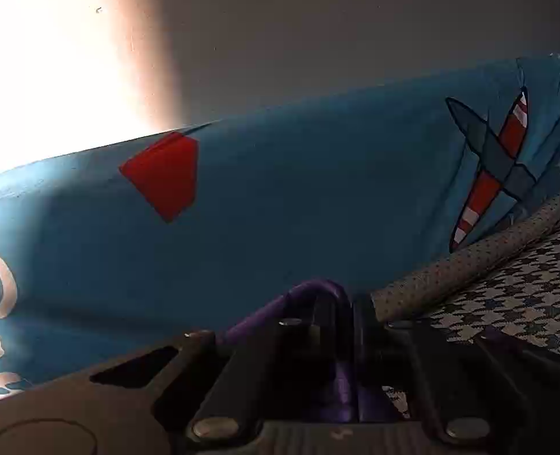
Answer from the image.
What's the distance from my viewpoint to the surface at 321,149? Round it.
33 cm
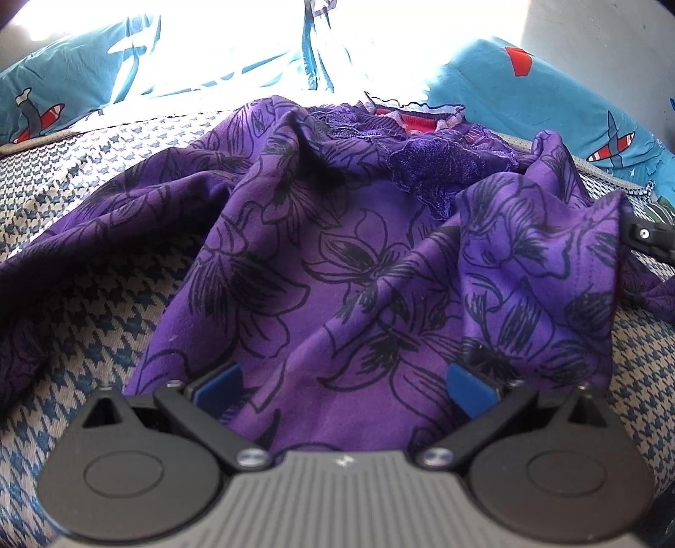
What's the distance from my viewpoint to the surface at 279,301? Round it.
18 cm
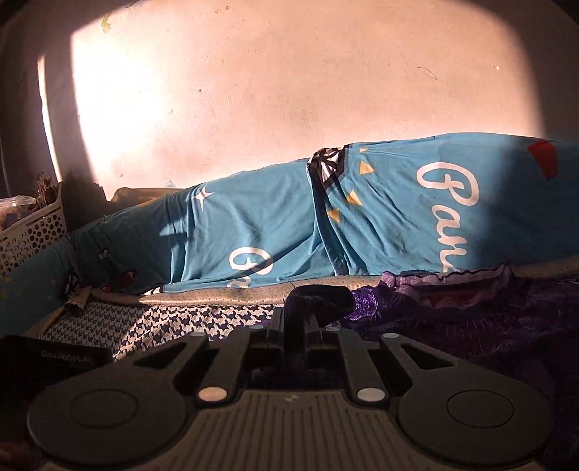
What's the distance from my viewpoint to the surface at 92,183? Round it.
60 cm
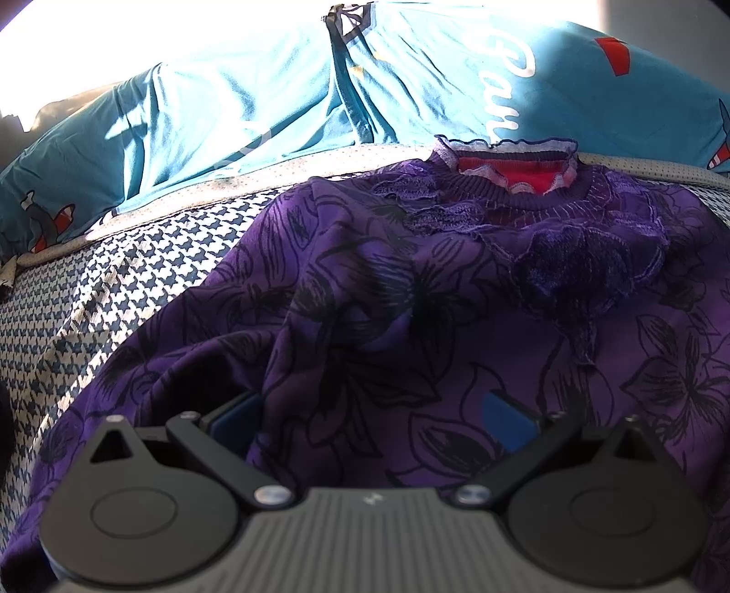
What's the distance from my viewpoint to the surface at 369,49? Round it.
27 cm
